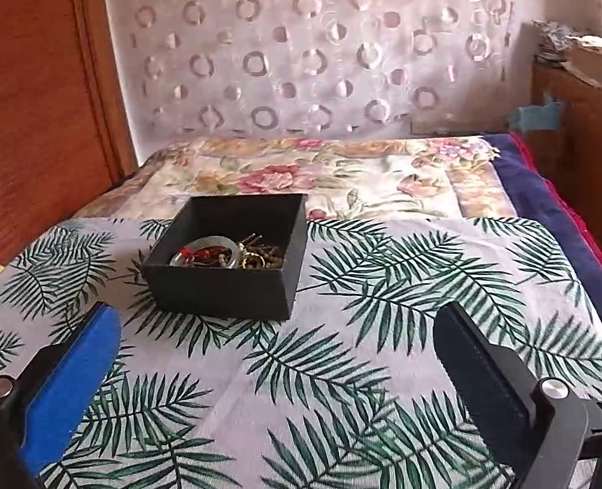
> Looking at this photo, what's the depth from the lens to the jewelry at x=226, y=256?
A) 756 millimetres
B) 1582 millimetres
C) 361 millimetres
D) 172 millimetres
C
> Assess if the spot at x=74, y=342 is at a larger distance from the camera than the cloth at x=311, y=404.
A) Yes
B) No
B
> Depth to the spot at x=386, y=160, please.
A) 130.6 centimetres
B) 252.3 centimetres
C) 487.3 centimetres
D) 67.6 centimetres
A
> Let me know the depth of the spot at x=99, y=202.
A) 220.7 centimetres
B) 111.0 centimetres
B
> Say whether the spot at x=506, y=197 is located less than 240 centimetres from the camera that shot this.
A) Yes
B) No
A
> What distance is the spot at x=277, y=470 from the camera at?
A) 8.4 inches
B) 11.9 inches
A
